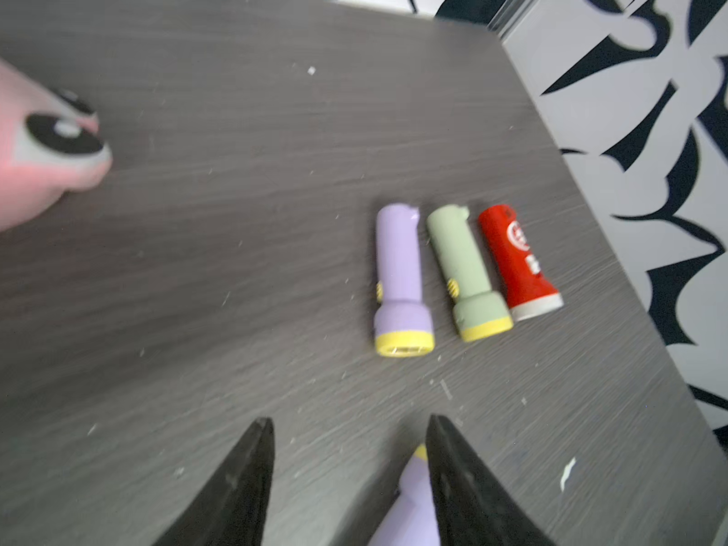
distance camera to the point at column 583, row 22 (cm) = 49.4
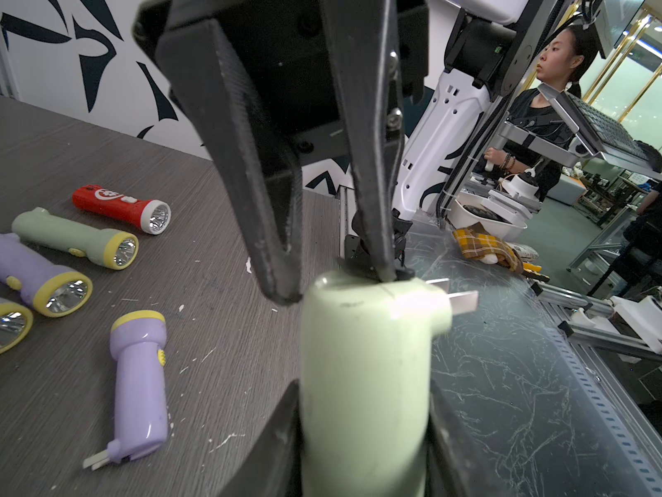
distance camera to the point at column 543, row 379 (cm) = 45.9
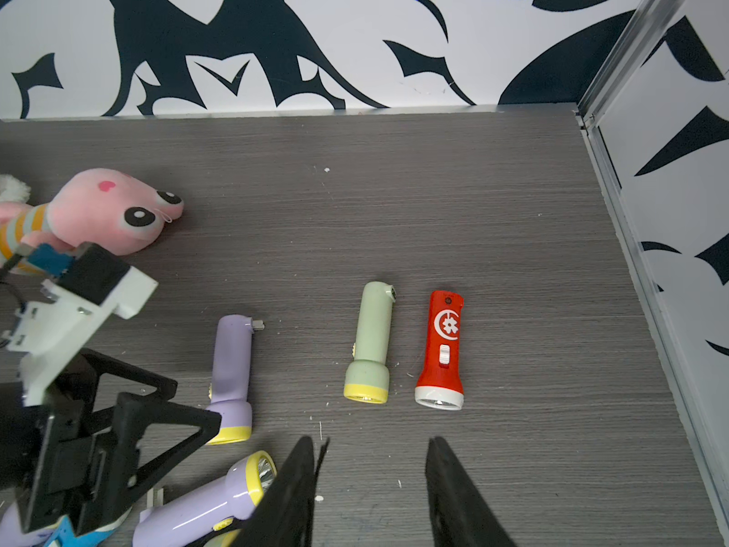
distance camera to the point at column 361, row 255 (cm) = 40.2
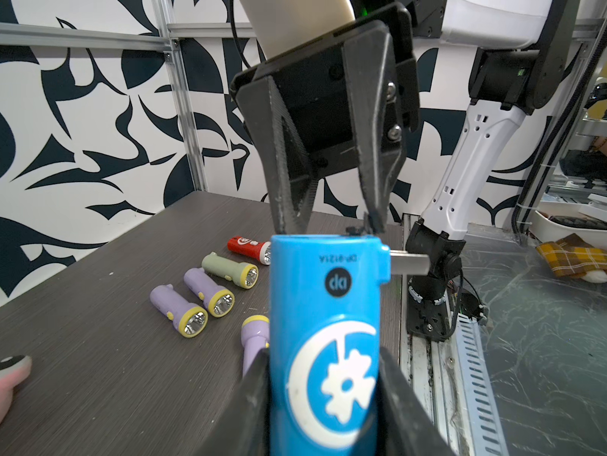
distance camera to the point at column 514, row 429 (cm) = 32.0
